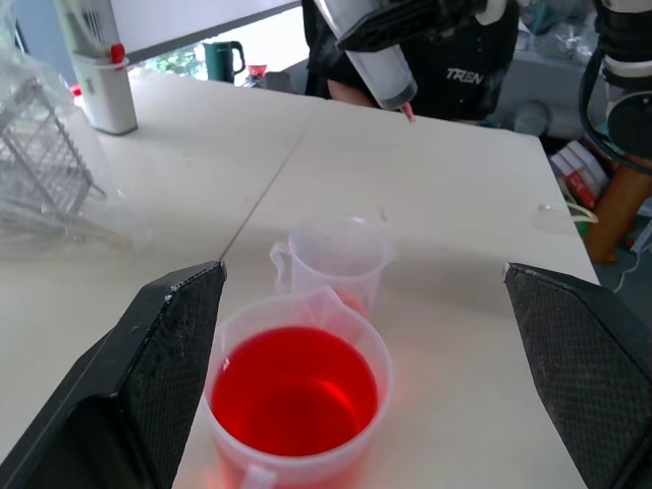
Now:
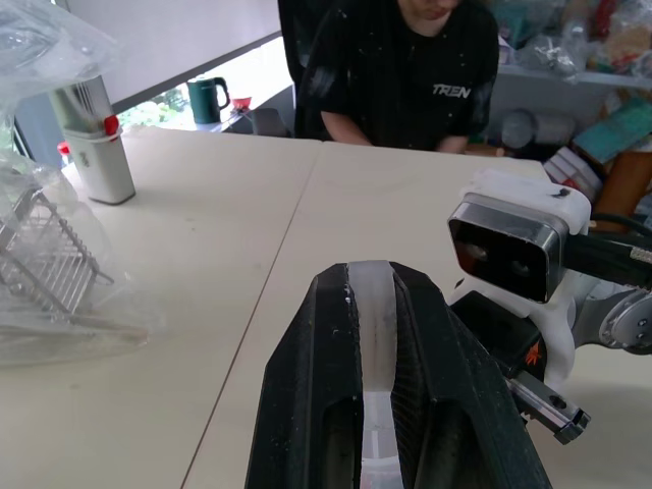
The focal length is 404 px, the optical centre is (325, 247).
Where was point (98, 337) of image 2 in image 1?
[86, 241]
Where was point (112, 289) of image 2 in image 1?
[104, 203]
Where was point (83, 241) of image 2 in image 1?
[78, 150]
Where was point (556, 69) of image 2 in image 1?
[574, 59]
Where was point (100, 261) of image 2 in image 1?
[95, 174]
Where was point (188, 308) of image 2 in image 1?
[175, 226]
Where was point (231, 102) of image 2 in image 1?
[247, 68]
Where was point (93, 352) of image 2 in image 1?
[80, 253]
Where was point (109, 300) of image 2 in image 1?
[100, 210]
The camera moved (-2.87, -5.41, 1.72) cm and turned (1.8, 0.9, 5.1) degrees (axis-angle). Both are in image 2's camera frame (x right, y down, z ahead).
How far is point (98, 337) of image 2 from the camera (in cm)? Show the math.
In image 1: (86, 241)
Lens distortion: small
Without the rotation = (86, 241) rotated by (-1.8, -0.9, -5.1) degrees = (78, 275)
Disparity in y = 275 - 337 = -62 px
Pixels from centre = 275 - 247 = 28 px
Depth = (focal length × move down - pixels from centre × move ahead) / disparity = (404 × (-5.41) - 28 × 1.72) / (-62) = (-2185.64 - 48.16) / (-62) = -2233.8 / (-62) = 36.0 cm
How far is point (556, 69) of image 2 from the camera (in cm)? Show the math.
In image 1: (574, 59)
Lens distortion: small
Without the rotation = (574, 59) rotated by (-1.8, -0.9, -5.1) degrees = (545, 55)
Disparity in y = 55 - 69 = -14 px
Pixels from centre = 55 - 247 = -192 px
Depth = (focal length × move down - pixels from centre × move ahead) / disparity = (404 × (-5.41) - (-192) × 1.72) / (-14) = (-2185.64 - (-330.24)) / (-14) = -1855.4 / (-14) = 132.5 cm
